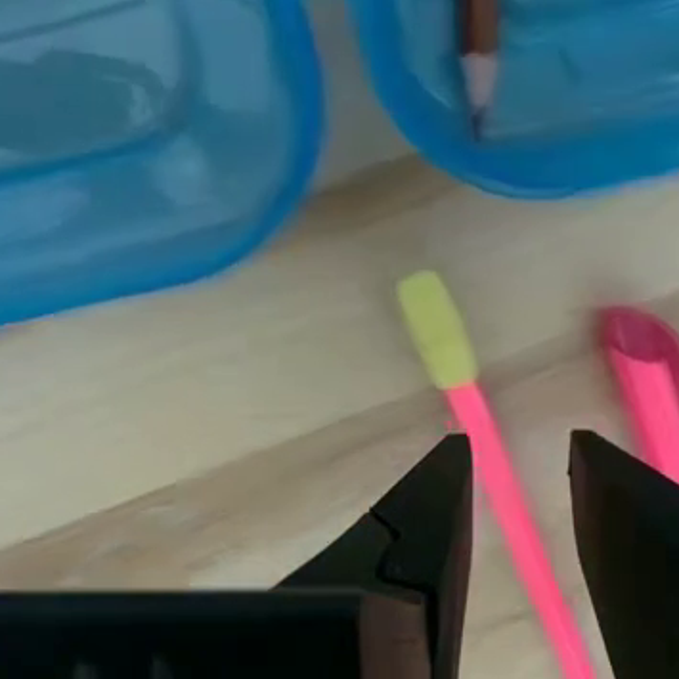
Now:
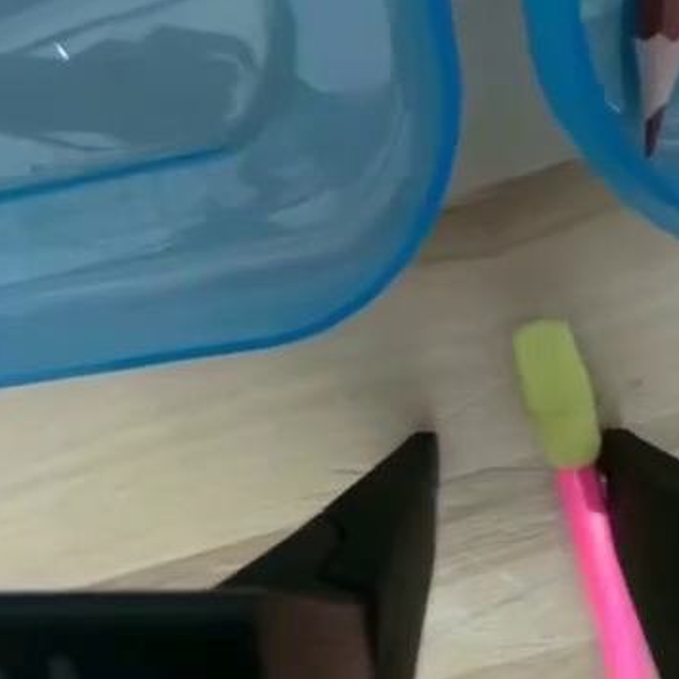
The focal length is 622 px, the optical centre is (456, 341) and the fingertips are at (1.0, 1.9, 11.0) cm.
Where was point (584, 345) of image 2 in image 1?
[451, 289]
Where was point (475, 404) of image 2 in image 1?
[369, 347]
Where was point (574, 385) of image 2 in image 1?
[449, 319]
